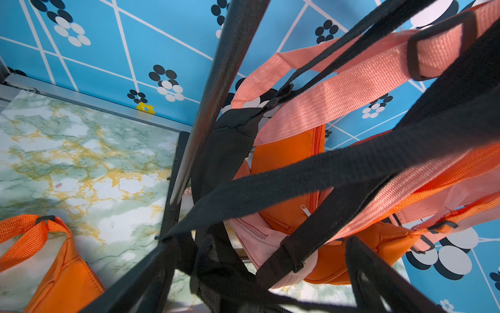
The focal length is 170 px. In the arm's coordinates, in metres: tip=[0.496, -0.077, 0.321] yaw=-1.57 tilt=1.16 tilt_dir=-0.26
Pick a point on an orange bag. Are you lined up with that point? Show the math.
Orange bag: pixel (70, 287)
Spot straight below the gripper: (168, 270)
Offset right in the picture ~ -0.116 m
Offset up in the picture ~ -0.020 m
Picture right, in the arm's axes = (cos(yaw), sin(yaw)) = (cos(-1.57), sin(-1.57)) = (0.001, -1.000)
Picture up, in the arm's axes = (-sin(yaw), cos(yaw)) = (1.000, 0.001)
Move = offset right * picture right + offset up * picture up = -0.116 * (0.001, -1.000) + (-0.020) * (1.000, 0.001) = (-0.020, 0.116) m
Target = tip + move = (0.496, -0.077) + (-0.020, 0.116) = (0.476, 0.039) m
Length of the move = sqrt((-0.020)**2 + 0.116**2) = 0.118 m
Lined up (within 0.02 m)? 0.118 >= 0.02, so no
